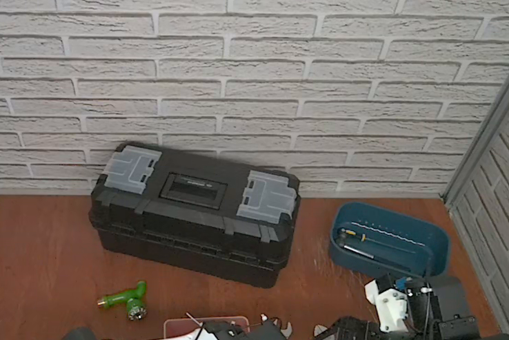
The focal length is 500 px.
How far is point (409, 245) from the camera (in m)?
1.134
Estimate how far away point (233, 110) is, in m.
1.089
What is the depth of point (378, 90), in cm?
105.0
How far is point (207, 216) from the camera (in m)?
0.954
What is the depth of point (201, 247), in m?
0.984
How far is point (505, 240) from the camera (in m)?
1.070
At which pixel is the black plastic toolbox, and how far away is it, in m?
(152, 205), 0.972 m
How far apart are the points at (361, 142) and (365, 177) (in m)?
0.116
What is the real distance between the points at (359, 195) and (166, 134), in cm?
51.6
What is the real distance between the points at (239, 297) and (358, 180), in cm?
45.8
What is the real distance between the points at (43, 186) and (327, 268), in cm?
72.0
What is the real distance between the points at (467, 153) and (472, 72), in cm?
20.8
